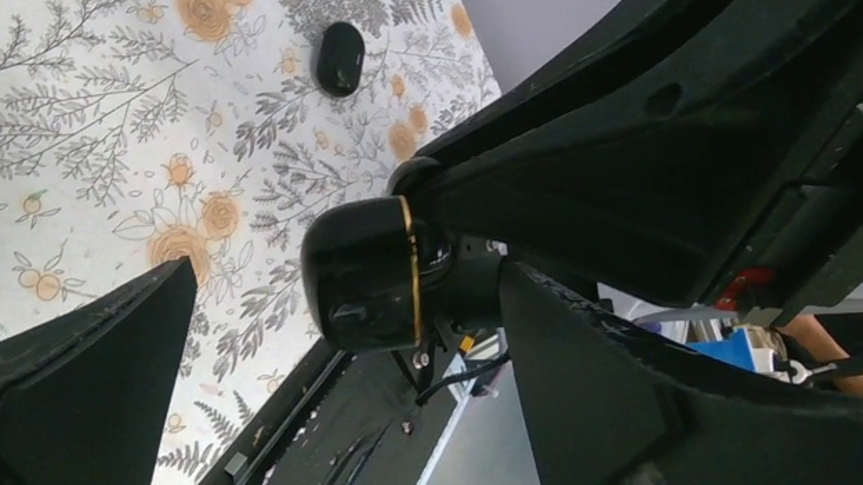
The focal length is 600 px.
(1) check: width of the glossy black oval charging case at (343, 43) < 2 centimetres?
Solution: Nope
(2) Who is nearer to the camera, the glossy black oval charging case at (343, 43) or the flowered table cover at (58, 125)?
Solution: The flowered table cover
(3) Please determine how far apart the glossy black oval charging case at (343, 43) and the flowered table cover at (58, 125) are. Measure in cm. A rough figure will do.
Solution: ~24 centimetres
